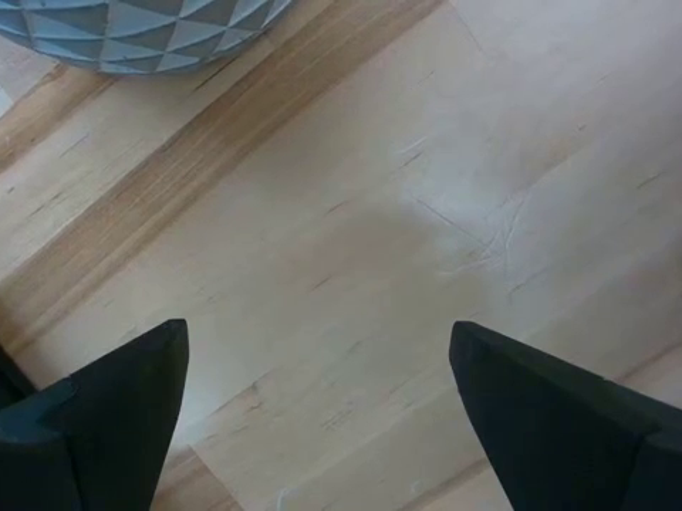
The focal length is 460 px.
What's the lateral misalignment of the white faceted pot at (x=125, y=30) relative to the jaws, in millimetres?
Left by 46 millimetres
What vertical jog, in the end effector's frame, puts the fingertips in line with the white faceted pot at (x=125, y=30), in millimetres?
Up by 69 millimetres
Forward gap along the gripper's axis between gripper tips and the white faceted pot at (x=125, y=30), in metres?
0.020 metres
